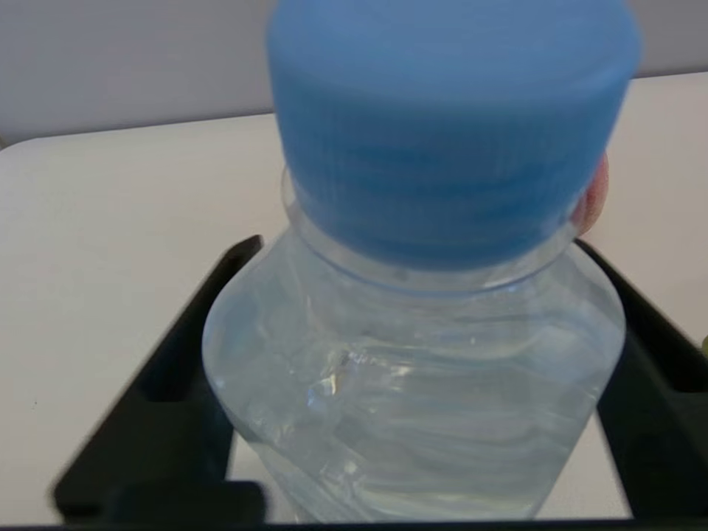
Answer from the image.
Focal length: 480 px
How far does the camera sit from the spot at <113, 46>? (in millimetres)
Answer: Roughly 299 millimetres.
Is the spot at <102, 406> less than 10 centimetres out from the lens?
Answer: No.
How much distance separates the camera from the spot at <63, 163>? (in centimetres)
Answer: Roughly 31.1 centimetres.
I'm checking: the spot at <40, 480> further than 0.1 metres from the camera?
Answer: Yes.
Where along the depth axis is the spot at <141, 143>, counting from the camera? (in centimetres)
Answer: Roughly 32.3 centimetres.
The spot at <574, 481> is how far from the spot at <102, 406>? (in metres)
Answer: Roughly 0.192 metres.
